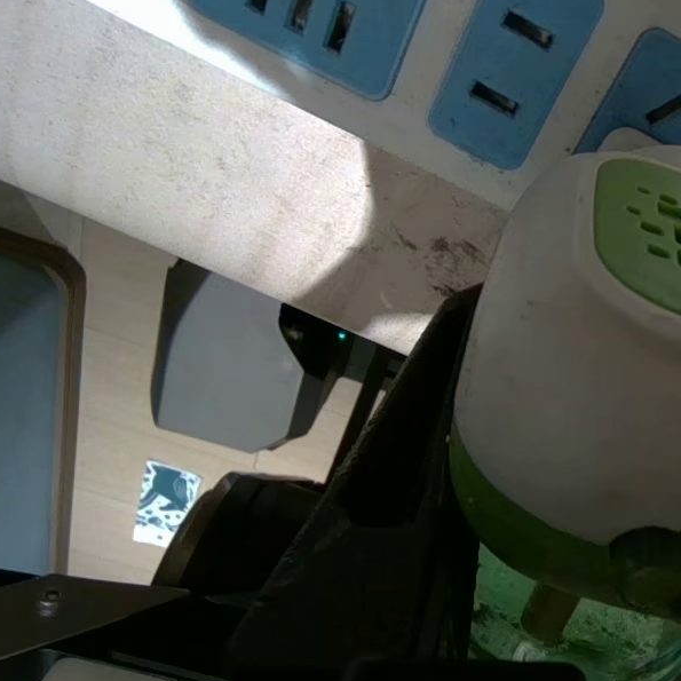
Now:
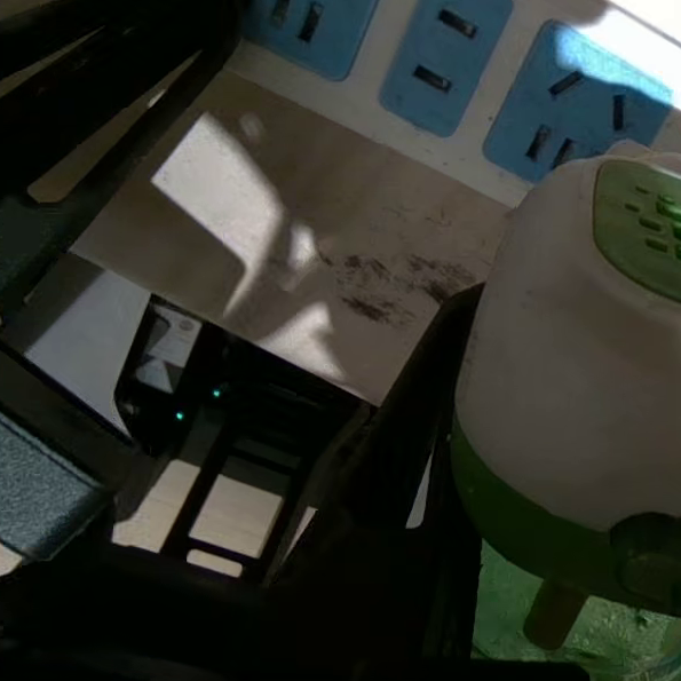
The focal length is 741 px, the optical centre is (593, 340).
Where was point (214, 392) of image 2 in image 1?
hidden
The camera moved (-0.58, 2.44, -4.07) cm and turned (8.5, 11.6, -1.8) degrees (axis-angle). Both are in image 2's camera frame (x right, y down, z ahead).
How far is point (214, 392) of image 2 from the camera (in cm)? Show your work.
Match in image 1: hidden, so can't triangulate
Depth by eye ≈ 76.6 cm
